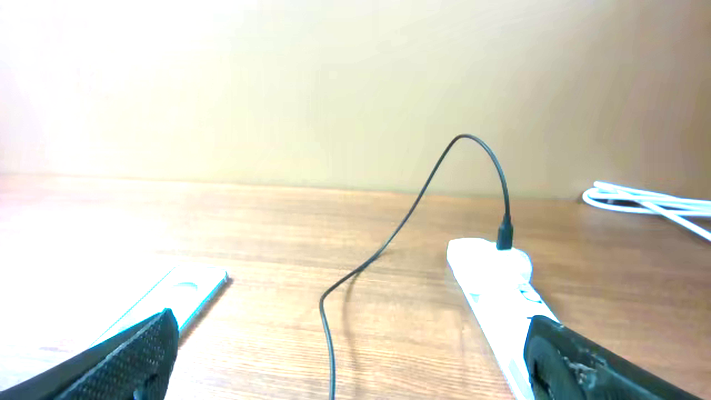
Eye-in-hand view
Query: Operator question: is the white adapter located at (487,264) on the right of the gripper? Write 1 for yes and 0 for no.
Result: 1
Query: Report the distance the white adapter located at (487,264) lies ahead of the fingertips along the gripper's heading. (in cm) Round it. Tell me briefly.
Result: 22 centimeters ahead.
